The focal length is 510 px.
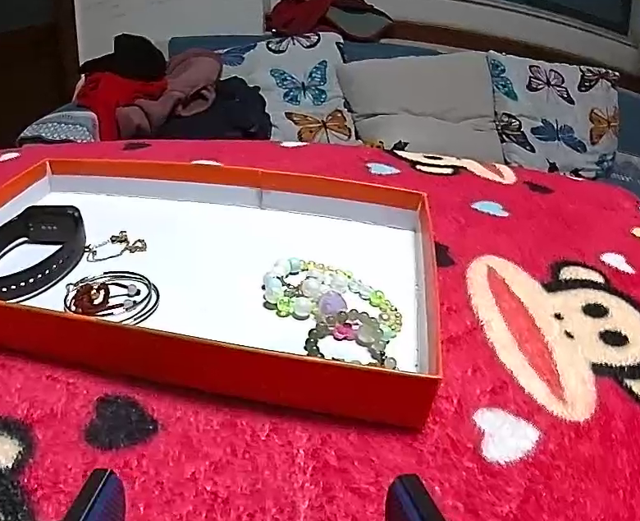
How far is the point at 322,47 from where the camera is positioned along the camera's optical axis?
176.1cm

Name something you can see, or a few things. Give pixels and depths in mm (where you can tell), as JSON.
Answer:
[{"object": "thin gold chain", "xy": [118, 247]}, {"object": "red charm", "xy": [86, 297], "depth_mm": 248}, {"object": "orange tray", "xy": [169, 356], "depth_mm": 197}, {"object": "black watch band", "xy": [20, 263]}]

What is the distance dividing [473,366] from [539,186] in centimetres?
31.7

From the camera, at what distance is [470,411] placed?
0.697ft

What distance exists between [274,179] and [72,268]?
154 mm

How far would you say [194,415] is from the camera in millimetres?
196

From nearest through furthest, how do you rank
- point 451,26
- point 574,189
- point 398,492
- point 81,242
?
point 398,492 → point 81,242 → point 574,189 → point 451,26

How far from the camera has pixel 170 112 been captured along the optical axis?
152.6cm

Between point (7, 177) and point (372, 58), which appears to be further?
point (372, 58)

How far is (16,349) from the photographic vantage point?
21.4 centimetres

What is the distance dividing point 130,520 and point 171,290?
14.5cm

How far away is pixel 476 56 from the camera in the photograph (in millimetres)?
1780

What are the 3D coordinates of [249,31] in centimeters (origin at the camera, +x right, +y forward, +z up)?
(-26.1, 195.0, 96.7)

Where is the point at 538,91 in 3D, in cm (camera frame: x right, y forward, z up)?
(85.2, 175.5, 67.3)

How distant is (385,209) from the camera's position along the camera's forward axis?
0.357m

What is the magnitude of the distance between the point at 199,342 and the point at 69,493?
0.253ft

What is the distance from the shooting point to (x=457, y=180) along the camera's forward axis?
470mm

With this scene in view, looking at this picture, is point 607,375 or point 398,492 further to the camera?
point 607,375
